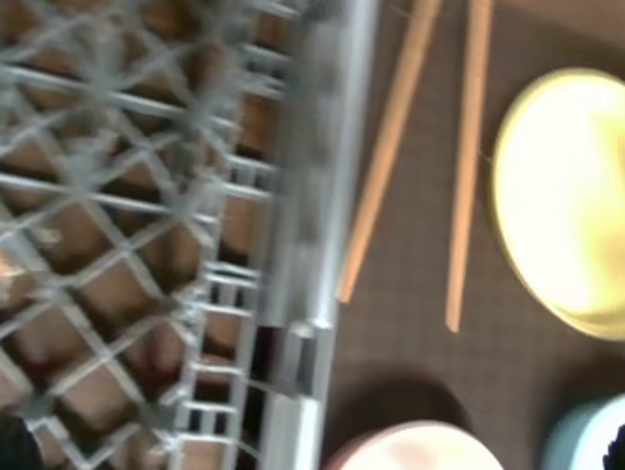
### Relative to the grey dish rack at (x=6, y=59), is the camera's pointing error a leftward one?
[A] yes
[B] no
B

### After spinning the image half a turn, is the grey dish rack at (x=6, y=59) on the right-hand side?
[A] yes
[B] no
A

